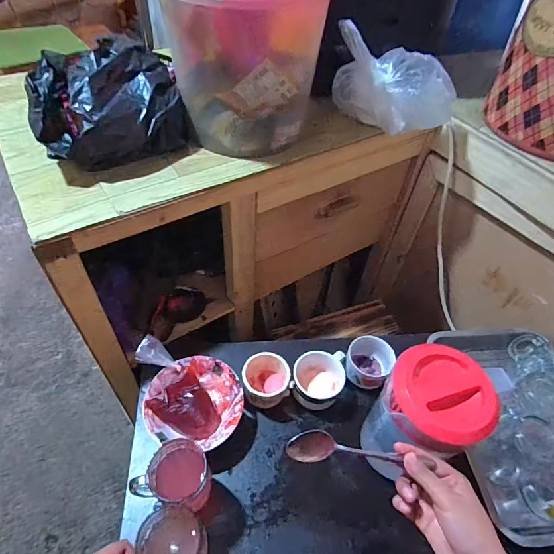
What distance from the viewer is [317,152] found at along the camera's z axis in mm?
676

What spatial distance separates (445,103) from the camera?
2.267 feet

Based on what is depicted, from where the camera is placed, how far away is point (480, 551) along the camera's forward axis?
35.9 cm

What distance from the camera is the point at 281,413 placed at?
67.3 cm

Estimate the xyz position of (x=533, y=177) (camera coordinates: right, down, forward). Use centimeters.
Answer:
(46.8, -18.2, 70.9)

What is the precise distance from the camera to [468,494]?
39.6 cm

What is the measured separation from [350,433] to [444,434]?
0.26 metres

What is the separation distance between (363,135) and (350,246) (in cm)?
37.1

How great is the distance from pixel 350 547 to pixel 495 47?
1284 millimetres

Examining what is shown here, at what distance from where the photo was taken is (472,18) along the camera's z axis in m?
1.12

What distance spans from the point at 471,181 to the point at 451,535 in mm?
675

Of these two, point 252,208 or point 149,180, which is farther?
point 252,208

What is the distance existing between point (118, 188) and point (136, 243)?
8.77 inches

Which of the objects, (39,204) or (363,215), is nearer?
(39,204)

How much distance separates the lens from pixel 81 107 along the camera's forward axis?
54.5 cm

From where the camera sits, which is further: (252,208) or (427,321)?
(427,321)

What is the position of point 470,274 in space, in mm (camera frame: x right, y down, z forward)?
(463, -6, 932)

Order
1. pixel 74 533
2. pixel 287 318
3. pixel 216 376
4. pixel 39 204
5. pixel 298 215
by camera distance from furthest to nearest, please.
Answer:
pixel 74 533, pixel 287 318, pixel 298 215, pixel 216 376, pixel 39 204

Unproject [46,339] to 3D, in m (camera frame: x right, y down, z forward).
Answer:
(-0.958, 0.260, 1.614)

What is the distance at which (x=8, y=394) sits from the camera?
146.6cm

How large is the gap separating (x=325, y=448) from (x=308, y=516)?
24.3 centimetres

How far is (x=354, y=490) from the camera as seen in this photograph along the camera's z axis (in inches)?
23.71

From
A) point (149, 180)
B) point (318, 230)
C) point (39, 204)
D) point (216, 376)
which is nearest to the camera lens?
point (39, 204)
